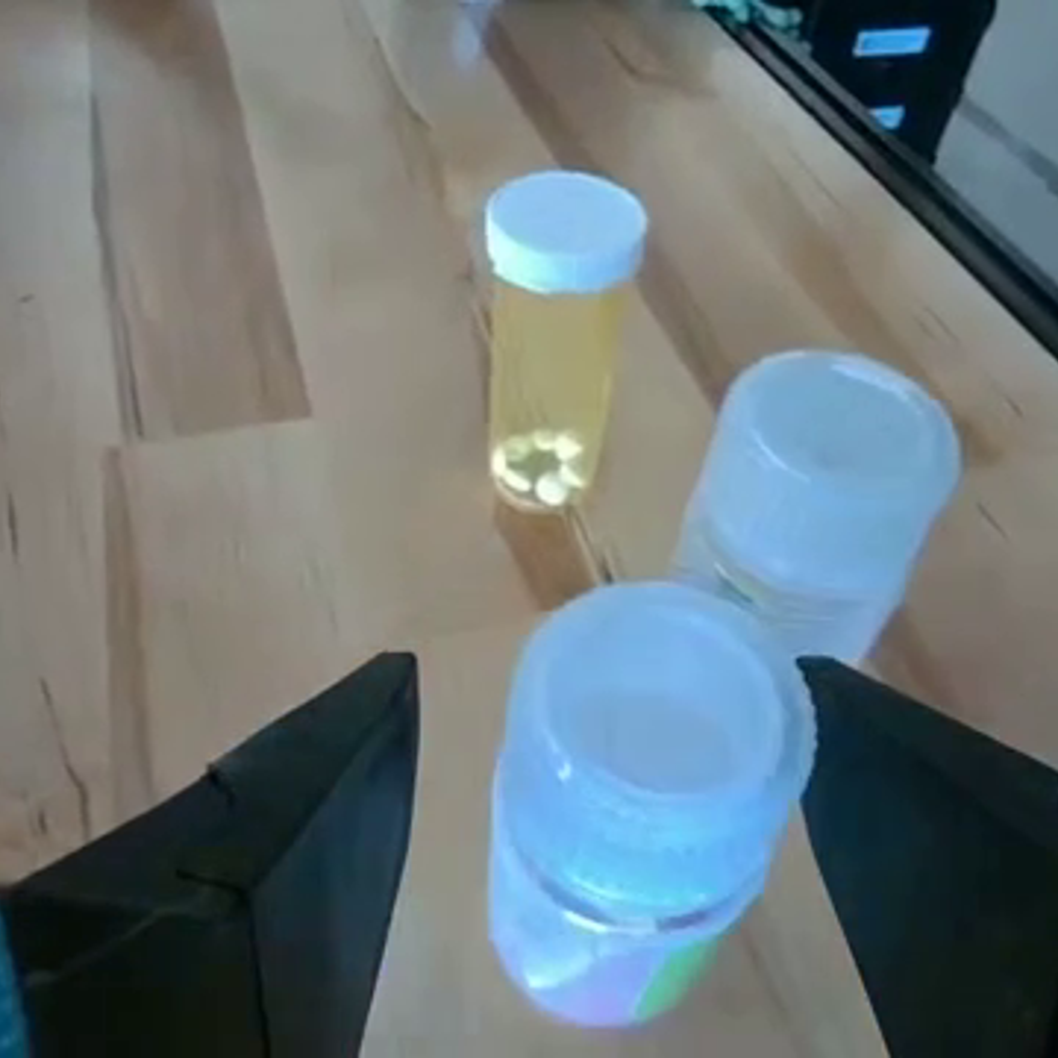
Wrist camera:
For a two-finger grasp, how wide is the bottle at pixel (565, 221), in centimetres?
2.2 cm.
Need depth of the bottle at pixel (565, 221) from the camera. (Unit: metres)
0.153 m.
